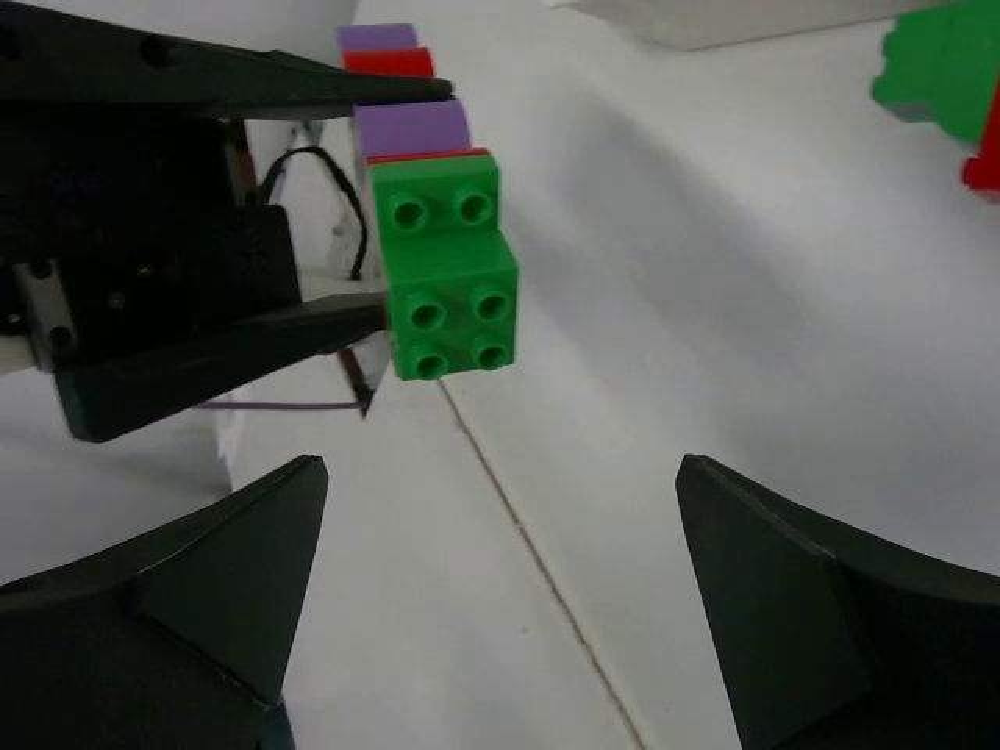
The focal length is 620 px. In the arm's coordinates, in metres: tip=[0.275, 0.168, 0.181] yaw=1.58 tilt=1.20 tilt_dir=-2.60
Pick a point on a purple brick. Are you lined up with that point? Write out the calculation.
Purple brick: at (425, 125)
Where the gripper would land if lowered vertically: (853, 448)
Gap right in the image: about -0.028 m
Gap up in the image: about 0.097 m
Image right, in the arm's axes = (cos(yaw), sin(yaw)) = (cos(1.58), sin(1.58)) = (-0.009, 1.000)
Image up, in the arm's axes = (-sin(yaw), cos(yaw)) = (-1.000, -0.009)
Move = gap right * image right + gap up * image up = -0.028 * (-0.009, 1.000) + 0.097 * (-1.000, -0.009) = (-0.097, -0.029) m
Goal = tip + move = (0.275, 0.168) + (-0.097, -0.029) = (0.178, 0.139) m
Length of the move = sqrt((-0.097)^2 + (-0.029)^2) = 0.101 m
Lined up (within 0.02 m)? 0.101 >= 0.02, so no
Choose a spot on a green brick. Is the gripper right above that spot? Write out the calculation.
Green brick: at (449, 264)
Where the gripper would land if lowered vertically: (853, 448)
Gap right in the image: about -0.004 m
Gap up in the image: about 0.050 m
Image right, in the arm's axes = (cos(yaw), sin(yaw)) = (cos(1.58), sin(1.58)) = (-0.009, 1.000)
Image up, in the arm's axes = (-sin(yaw), cos(yaw)) = (-1.000, -0.009)
Move = gap right * image right + gap up * image up = -0.004 * (-0.009, 1.000) + 0.050 * (-1.000, -0.009) = (-0.050, -0.004) m
Goal = tip + move = (0.275, 0.168) + (-0.050, -0.004) = (0.225, 0.164) m
Length of the move = sqrt((-0.050)^2 + (-0.004)^2) = 0.050 m
Lined up (within 0.02 m)? 0.050 >= 0.02, so no
